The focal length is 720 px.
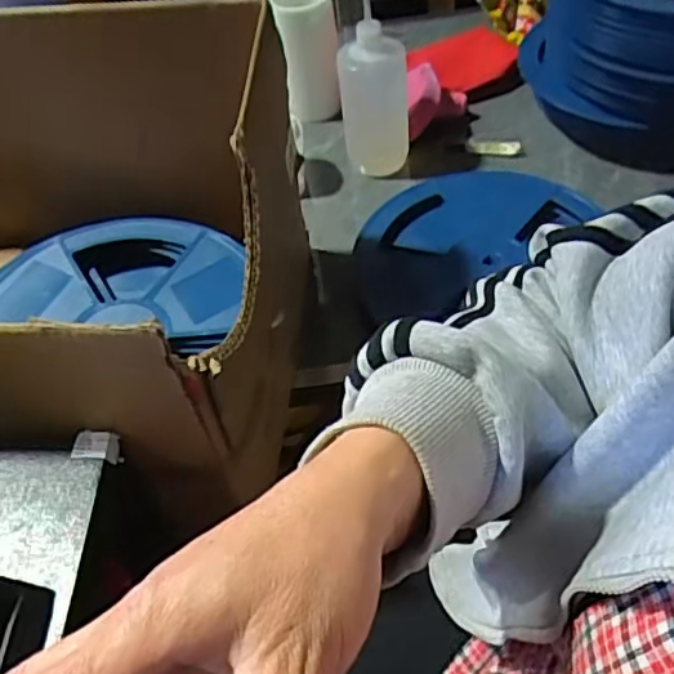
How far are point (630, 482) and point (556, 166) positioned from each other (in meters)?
0.81

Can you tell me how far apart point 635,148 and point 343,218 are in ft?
1.37

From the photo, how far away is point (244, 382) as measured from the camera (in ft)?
2.50

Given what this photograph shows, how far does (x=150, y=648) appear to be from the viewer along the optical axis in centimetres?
20.1

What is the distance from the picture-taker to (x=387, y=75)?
0.97 m

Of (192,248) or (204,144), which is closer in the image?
(192,248)

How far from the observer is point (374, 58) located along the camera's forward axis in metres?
0.94

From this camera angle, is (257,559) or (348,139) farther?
(348,139)

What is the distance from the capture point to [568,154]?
1054 millimetres

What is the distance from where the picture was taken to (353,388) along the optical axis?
335 mm

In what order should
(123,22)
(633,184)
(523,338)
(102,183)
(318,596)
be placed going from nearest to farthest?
(318,596) → (523,338) → (123,22) → (633,184) → (102,183)

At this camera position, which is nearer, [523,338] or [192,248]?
[523,338]

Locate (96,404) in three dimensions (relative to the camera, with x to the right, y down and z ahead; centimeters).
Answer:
(-16.6, 4.6, 49.8)

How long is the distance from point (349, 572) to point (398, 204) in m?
0.79

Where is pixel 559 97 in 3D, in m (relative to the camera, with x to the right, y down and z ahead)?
(0.325, -0.349, 1.041)

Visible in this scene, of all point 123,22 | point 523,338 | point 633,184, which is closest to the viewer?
point 523,338

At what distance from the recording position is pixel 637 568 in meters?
0.25

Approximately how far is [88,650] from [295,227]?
2.324 feet

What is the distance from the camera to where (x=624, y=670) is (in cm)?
25.7

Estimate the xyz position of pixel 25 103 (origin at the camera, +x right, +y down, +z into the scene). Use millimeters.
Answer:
(-408, -305, 932)

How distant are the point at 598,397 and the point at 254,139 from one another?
50.8cm

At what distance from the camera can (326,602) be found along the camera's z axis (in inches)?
8.21
